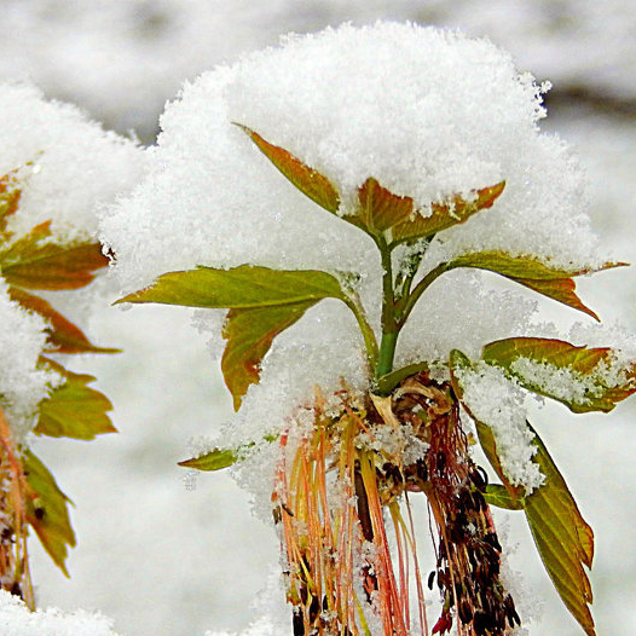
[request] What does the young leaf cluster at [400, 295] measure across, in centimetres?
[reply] ~4.7 centimetres
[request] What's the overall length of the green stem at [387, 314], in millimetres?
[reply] ~12 millimetres
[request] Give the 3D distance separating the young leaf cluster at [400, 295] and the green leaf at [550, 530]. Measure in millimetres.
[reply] ~26 millimetres
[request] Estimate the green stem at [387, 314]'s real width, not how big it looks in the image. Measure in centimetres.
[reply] ~0.2 centimetres
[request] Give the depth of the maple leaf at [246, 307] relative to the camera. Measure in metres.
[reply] ~0.160 metres
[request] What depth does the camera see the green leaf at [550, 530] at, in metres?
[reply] ~0.160 metres
